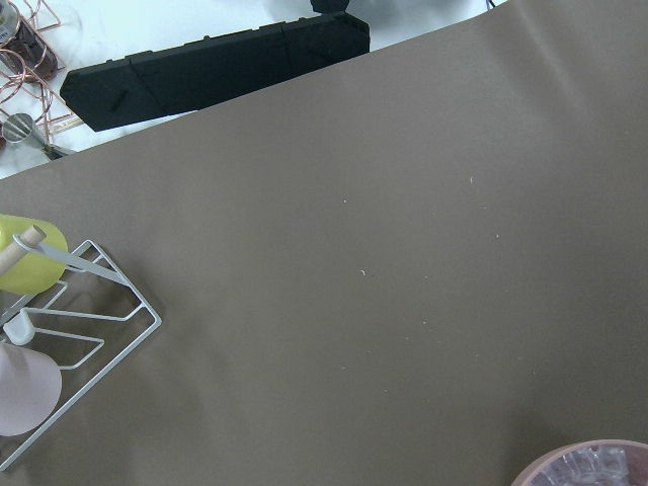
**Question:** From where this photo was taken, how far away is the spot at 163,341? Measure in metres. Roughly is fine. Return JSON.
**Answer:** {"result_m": 0.52}

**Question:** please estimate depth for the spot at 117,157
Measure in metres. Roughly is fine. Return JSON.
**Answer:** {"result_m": 0.58}

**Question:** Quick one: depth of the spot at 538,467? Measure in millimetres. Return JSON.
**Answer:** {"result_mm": 392}

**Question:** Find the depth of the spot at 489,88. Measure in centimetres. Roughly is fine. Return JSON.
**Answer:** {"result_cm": 57}

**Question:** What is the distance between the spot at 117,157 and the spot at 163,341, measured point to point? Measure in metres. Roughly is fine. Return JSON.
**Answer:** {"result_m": 0.23}

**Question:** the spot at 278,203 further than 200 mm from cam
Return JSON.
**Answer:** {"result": true}

